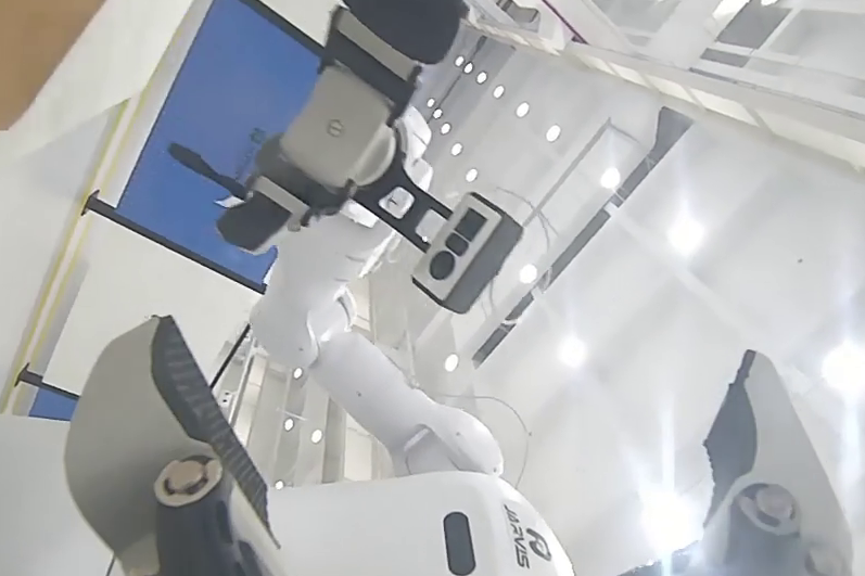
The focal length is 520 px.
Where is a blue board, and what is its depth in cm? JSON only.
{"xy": [245, 78], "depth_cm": 273.8}
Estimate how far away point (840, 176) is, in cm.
479.7
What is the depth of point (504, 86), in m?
8.321
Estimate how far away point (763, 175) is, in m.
5.307
